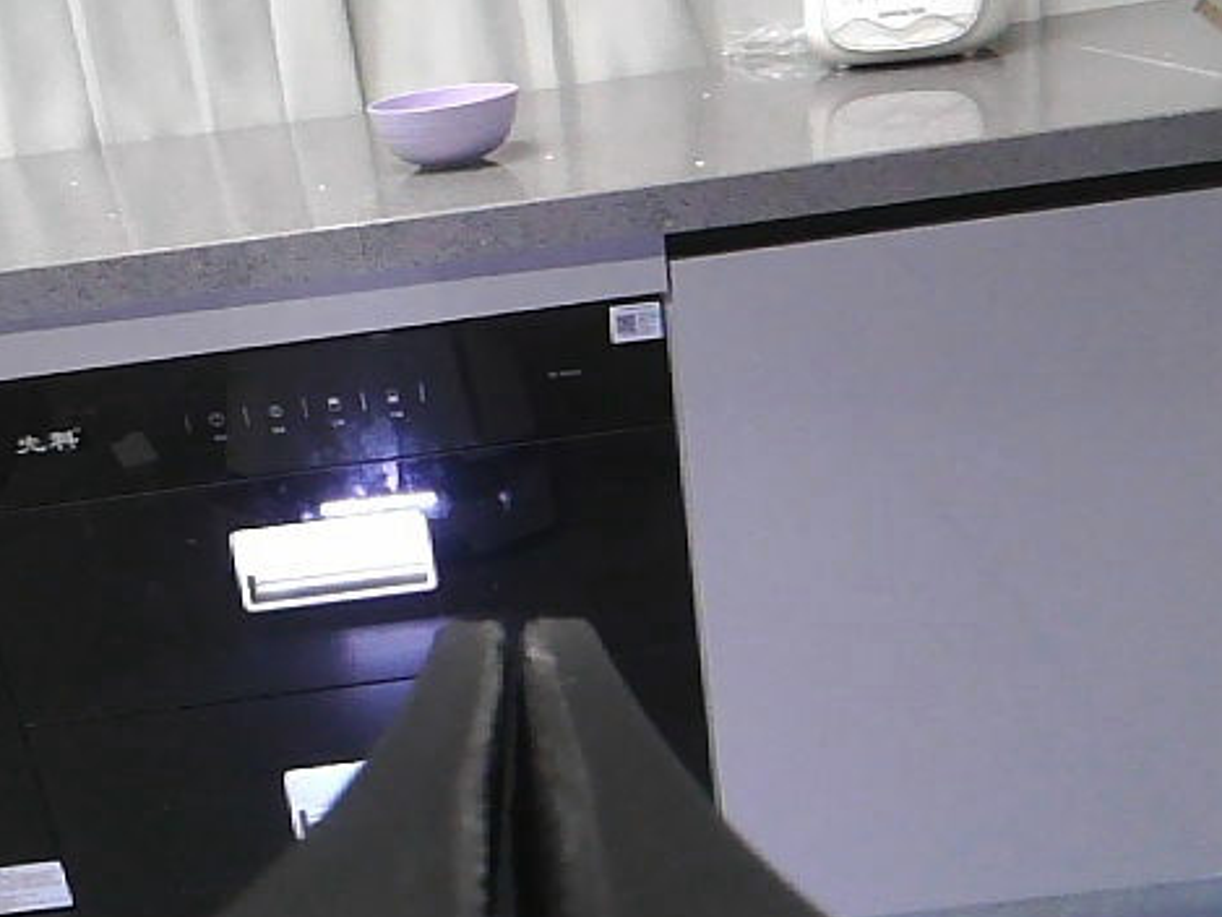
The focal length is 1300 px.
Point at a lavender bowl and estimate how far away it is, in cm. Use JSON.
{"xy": [433, 128], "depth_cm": 108.7}
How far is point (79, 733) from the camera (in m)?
1.14
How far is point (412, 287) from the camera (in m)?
1.00
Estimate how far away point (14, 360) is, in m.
1.02
